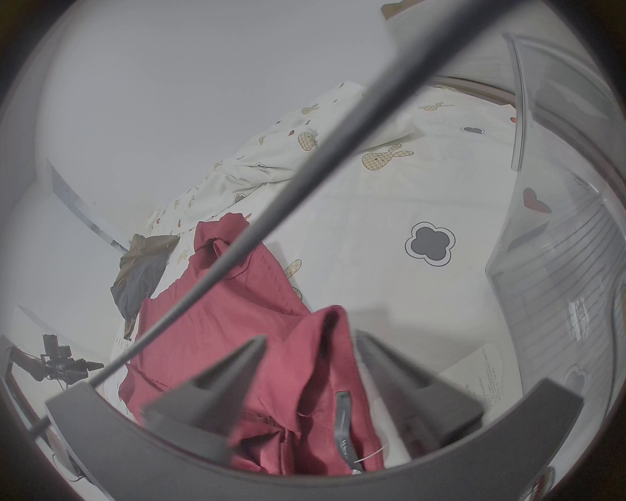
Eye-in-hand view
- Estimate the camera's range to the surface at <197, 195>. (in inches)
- That's 21.3 inches.
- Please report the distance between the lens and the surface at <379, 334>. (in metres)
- That's 0.121 metres.
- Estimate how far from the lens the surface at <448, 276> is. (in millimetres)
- That's 116 millimetres.
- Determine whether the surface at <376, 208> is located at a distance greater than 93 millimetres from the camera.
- Yes
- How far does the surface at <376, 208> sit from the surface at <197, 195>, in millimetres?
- The distance is about 636 millimetres.
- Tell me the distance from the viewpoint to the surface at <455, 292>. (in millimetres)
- Looks like 107 millimetres.
